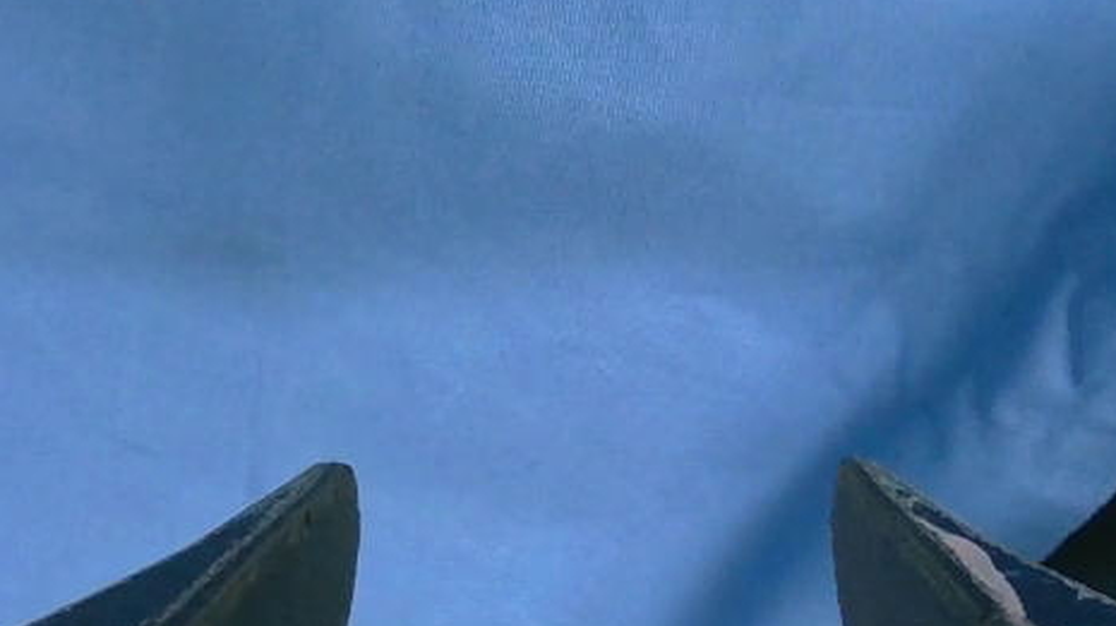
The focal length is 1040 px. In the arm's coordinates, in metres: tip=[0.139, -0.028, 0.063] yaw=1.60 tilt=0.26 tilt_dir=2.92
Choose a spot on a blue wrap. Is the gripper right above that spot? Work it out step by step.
Blue wrap: at (584, 145)
Going straight down, the gripper lands at: (572, 274)
Error right in the image ≈ 0.003 m
Error up in the image ≈ 0.026 m
Image right, in the arm's axes = (cos(yaw), sin(yaw)) = (cos(1.60), sin(1.60)) = (-0.029, 1.000)
Image up, in the arm's axes = (-sin(yaw), cos(yaw)) = (-1.000, -0.029)
Move = error right × image right + error up × image up = 0.003 × (-0.029, 1.000) + 0.026 × (-1.000, -0.029) = (-0.026, 0.002) m
Target = tip + move = (0.139, -0.028) + (-0.026, 0.002) = (0.113, -0.026) m
Length of the move = √((-0.026)² + 0.002²) = 0.026 m
Lined up (within 0.02 m)? 0.026 ≥ 0.02, so no
